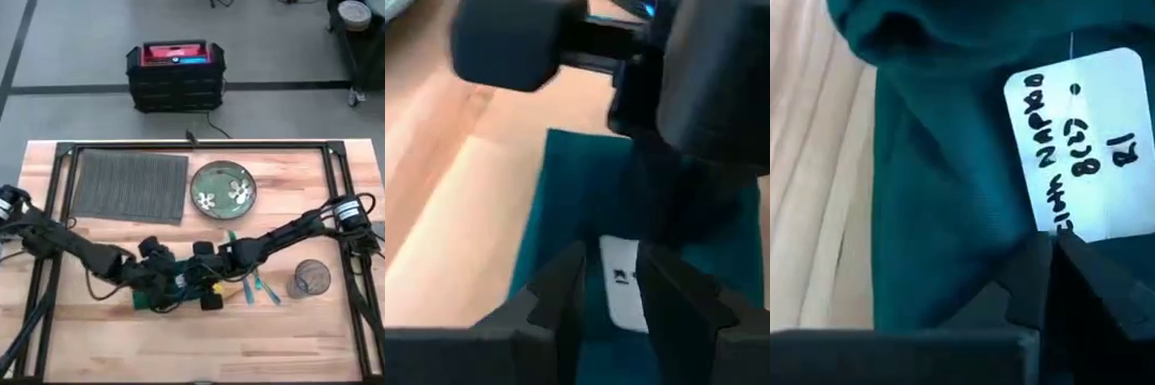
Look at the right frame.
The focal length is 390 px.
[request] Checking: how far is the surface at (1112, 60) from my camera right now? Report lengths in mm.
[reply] 94mm
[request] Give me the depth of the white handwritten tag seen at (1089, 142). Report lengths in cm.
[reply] 10.0cm
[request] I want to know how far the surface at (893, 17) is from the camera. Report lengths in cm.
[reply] 10.3cm
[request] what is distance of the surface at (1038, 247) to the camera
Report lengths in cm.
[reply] 9.0cm
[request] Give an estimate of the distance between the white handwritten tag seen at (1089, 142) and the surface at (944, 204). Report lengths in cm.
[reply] 4.3cm
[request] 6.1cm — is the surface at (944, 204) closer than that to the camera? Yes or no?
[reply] No
